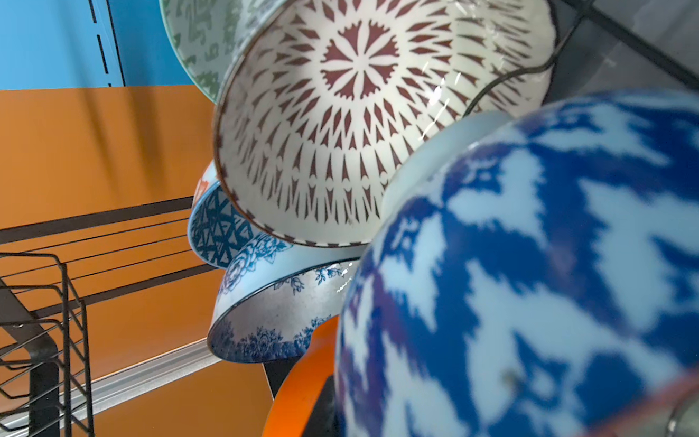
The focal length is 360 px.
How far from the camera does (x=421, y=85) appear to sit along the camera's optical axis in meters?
0.152

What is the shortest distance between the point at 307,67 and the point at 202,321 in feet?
2.360

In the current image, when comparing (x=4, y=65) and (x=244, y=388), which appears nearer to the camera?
(x=4, y=65)

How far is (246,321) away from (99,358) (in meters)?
0.610

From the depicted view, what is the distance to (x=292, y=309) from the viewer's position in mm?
256

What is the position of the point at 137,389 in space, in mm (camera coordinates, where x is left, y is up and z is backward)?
(413, -312, -756)

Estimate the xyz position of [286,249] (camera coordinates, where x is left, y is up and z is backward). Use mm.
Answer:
(29, -13, -170)

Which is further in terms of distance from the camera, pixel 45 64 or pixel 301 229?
pixel 45 64

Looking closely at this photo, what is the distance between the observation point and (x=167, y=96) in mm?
370

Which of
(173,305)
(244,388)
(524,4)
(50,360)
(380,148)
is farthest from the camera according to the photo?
(244,388)

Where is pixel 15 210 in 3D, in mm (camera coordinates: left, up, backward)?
(345, 10, -394)

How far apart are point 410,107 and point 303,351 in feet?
0.564

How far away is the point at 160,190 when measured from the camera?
0.459 metres

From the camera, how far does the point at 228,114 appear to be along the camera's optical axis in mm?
95

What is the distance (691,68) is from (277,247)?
0.537ft

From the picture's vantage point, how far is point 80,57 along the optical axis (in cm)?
31.1

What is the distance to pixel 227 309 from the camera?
17.0 cm

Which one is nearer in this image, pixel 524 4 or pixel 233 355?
pixel 524 4

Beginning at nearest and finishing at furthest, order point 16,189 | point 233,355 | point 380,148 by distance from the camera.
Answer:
point 380,148 < point 233,355 < point 16,189

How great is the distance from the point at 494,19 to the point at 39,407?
0.409 meters

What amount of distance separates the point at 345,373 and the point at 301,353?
0.190 metres

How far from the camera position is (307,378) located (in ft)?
0.540

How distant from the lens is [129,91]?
1.148 feet
